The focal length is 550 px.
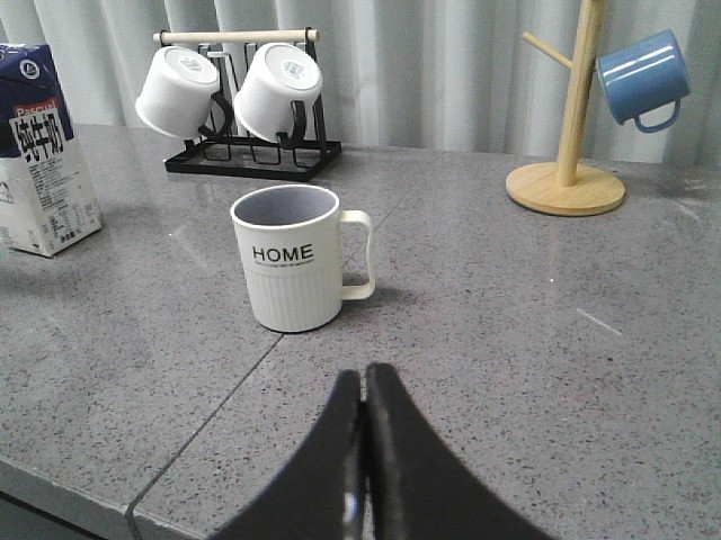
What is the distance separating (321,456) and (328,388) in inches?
12.22

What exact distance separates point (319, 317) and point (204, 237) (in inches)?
8.62

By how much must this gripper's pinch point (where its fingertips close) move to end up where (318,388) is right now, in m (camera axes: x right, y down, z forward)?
(-0.030, 0.059, 0.268)

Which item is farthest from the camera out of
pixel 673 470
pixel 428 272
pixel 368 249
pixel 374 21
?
pixel 374 21

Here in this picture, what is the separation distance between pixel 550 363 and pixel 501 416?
6.5 cm

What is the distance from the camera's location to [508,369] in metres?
0.39

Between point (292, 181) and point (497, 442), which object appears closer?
point (497, 442)

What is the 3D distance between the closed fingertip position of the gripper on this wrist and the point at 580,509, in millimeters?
234

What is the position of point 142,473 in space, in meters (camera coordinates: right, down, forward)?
(-0.127, 0.128, 0.330)

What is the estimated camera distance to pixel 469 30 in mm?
736

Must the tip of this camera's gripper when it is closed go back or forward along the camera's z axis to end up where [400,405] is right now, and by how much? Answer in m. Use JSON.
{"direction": "back", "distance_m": 0.022}

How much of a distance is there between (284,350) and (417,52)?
0.54m

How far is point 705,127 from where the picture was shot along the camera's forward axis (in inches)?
28.46

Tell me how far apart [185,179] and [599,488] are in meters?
0.62

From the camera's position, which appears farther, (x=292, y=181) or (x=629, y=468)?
(x=292, y=181)

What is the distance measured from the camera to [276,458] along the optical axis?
334mm

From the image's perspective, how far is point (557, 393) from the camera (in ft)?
1.21

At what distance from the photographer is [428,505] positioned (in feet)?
0.22

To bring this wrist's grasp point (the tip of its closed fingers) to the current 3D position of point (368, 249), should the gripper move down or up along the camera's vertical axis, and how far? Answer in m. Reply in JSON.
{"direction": "up", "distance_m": 0.038}

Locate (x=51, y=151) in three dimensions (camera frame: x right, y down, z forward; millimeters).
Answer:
(-304, -105, 556)

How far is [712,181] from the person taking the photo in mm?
655

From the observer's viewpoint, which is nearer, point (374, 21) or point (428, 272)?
point (428, 272)

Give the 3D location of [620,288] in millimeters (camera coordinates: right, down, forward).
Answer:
(222, 27, 471)

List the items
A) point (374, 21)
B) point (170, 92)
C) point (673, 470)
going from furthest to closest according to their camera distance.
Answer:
point (374, 21) → point (170, 92) → point (673, 470)

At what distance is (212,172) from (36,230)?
0.831 ft

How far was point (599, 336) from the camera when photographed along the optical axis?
1.366 ft

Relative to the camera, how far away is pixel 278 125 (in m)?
0.68
